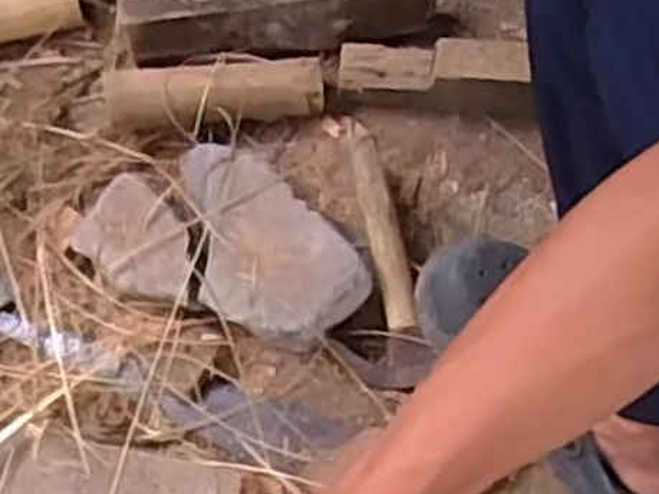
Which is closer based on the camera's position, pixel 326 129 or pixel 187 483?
pixel 187 483

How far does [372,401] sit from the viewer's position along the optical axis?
82.5 cm

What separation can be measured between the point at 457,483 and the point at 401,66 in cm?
55.8

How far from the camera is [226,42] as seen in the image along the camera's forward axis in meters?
0.92

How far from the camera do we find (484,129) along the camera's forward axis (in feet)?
3.01

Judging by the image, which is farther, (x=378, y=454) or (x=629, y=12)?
(x=629, y=12)

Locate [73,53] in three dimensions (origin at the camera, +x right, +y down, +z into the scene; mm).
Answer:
(-231, -175, 959)

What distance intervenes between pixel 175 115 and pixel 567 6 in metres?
0.44

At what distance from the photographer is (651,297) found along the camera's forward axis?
38.7 centimetres

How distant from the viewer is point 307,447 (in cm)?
79.2

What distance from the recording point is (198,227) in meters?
0.83

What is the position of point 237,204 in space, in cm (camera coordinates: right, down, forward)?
(-7.2, -3.4, 83.1)

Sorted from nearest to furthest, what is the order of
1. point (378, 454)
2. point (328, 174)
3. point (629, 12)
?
point (378, 454)
point (629, 12)
point (328, 174)

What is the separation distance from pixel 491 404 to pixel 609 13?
211 mm

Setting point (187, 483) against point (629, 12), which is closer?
point (629, 12)

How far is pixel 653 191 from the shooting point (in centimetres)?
37.9

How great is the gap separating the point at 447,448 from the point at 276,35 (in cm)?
58.9

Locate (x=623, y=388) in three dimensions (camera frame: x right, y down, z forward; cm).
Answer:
(11.8, 5.7, 40.5)

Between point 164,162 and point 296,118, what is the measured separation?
121 mm

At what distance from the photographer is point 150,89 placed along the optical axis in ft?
2.87

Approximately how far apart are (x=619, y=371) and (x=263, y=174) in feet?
1.57

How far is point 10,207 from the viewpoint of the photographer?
897 mm

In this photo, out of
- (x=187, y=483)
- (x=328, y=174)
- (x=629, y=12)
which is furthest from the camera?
(x=328, y=174)
